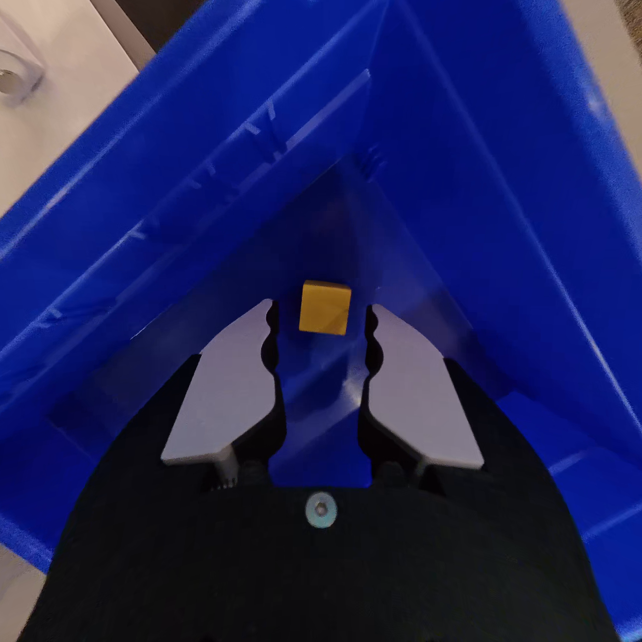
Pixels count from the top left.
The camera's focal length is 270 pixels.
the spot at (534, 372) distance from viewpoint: 14.2 cm
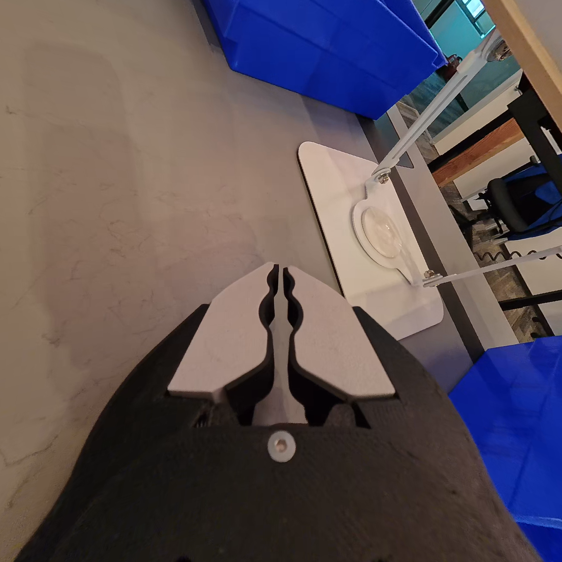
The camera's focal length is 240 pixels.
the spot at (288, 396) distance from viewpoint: 15.4 cm
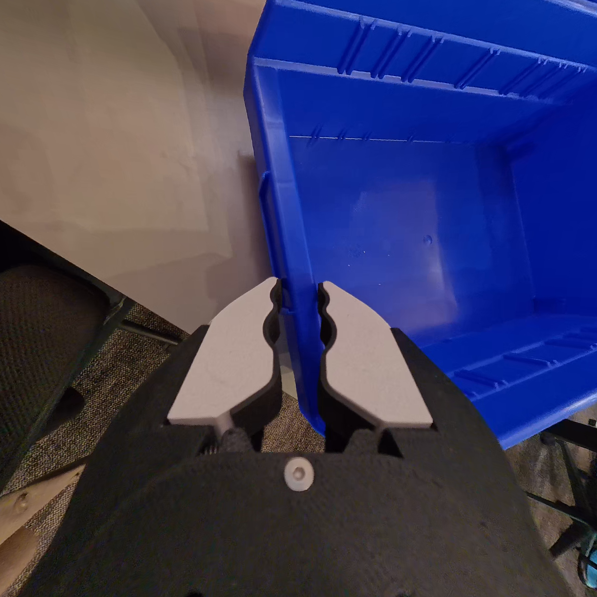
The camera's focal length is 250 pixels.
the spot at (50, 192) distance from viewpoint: 14.5 cm
